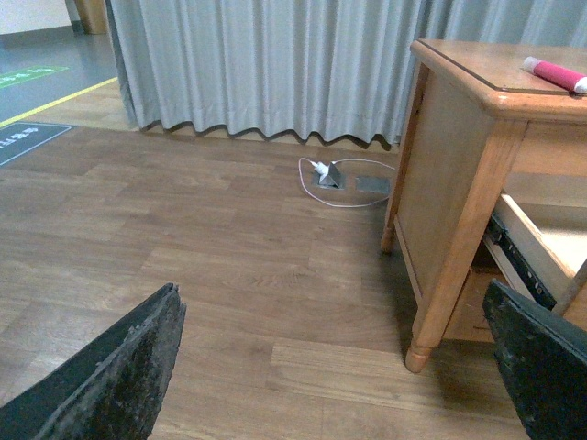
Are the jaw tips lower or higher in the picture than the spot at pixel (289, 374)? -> higher
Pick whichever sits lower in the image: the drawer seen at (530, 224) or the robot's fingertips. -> the robot's fingertips
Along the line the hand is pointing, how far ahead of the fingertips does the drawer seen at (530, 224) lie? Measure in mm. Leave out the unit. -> 270
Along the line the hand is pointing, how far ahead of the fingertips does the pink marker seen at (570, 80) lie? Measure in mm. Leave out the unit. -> 317
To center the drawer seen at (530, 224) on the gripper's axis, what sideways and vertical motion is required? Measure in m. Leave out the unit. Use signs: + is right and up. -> 0.254, -0.134
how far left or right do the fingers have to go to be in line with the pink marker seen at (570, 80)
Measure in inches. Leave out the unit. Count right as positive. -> 10.8
